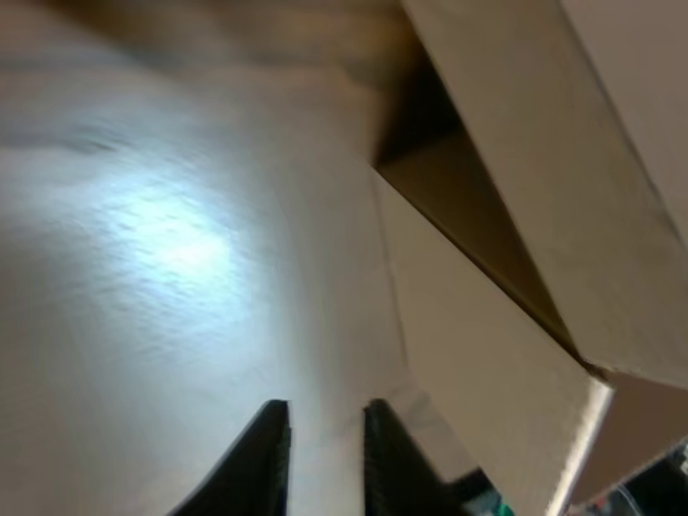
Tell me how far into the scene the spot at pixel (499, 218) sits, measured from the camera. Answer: 135 mm
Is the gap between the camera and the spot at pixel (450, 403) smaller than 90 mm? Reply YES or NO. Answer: NO
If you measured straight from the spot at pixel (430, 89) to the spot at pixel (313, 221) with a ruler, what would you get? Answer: 61 mm
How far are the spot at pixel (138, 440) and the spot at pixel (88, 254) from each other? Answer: 101 mm
